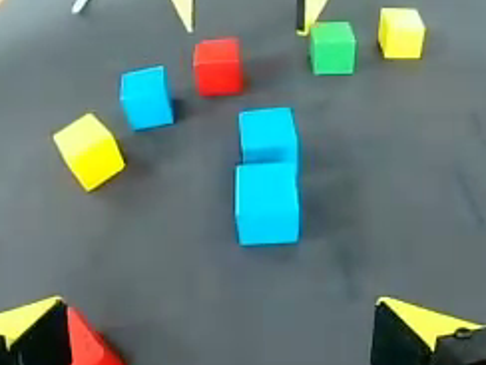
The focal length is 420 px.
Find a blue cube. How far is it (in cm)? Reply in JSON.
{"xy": [269, 212], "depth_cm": 19.7}
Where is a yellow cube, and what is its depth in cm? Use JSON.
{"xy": [88, 146], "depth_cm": 23.8}
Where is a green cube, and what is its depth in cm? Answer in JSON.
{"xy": [331, 36], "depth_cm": 28.9}
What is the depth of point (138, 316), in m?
0.19
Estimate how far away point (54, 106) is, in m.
0.32
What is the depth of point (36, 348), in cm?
8.1
